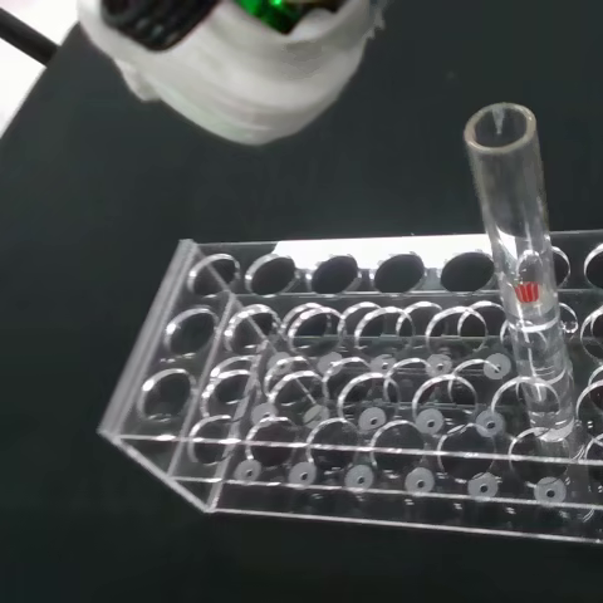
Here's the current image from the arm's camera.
1. In this image, is the test tube narrower than 2.7 cm?
Yes.
2. Depth estimate for the test tube, please.
Approx. 17.4 cm.
